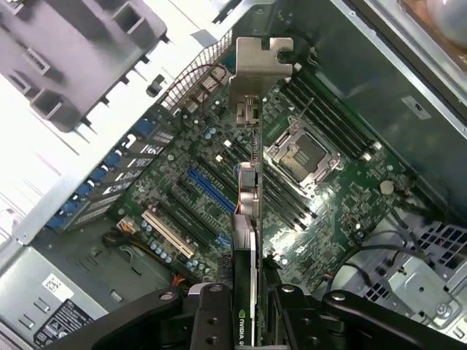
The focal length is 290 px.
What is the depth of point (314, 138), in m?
0.384
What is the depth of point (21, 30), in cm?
38.2
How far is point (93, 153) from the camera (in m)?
0.235
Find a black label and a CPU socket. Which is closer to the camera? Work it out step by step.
Black label: pixel (68, 319), depth ≈ 24.7 cm
CPU socket: pixel (299, 154), depth ≈ 38.6 cm
Compare the depths: 24.7 < 38.6
Answer: black label
